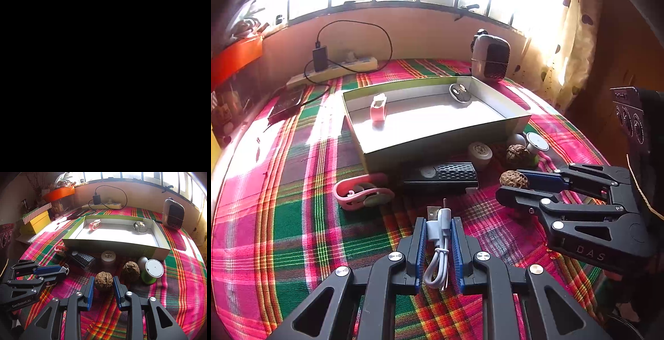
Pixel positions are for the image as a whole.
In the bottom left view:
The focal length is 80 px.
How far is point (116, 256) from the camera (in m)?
0.165
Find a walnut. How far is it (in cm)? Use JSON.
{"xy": [103, 281], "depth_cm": 10.6}
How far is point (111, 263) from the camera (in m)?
0.141
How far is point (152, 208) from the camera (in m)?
0.392
